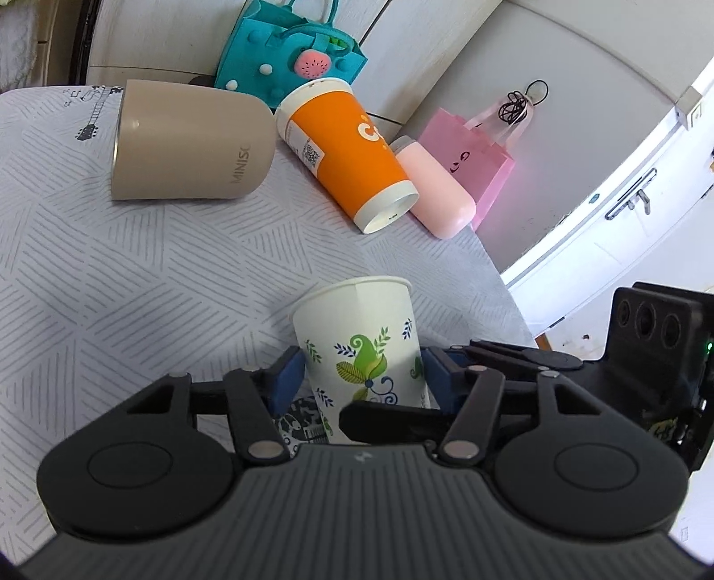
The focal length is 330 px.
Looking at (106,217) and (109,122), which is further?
(109,122)

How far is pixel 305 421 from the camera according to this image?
16.4 centimetres

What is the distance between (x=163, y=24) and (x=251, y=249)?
2.386 ft

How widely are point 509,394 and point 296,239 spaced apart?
7.36 inches

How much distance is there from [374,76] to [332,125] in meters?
0.807

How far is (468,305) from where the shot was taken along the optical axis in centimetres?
31.7

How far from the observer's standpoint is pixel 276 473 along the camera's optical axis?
52 mm

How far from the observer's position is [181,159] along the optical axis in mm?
159

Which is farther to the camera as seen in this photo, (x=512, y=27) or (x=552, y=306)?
(x=552, y=306)

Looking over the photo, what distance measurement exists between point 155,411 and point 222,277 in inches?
4.73

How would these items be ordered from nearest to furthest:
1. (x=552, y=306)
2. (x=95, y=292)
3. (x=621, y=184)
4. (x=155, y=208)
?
(x=95, y=292), (x=155, y=208), (x=621, y=184), (x=552, y=306)

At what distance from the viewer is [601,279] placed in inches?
48.34

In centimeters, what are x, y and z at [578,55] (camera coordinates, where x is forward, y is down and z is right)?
(61.2, -59.9, 59.5)

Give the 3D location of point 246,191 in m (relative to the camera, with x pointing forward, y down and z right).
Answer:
(0.210, -0.056, -0.077)

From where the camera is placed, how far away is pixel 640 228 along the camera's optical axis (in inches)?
35.52

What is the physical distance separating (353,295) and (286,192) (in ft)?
0.535

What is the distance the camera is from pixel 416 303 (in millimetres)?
273

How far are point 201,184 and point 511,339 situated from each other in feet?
1.054

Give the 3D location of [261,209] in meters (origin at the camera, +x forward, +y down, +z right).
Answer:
(0.240, -0.049, -0.075)

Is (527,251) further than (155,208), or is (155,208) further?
(527,251)

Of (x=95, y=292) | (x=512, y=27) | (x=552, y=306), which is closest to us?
(x=95, y=292)

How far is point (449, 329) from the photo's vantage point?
0.911 feet

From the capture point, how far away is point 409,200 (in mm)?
284
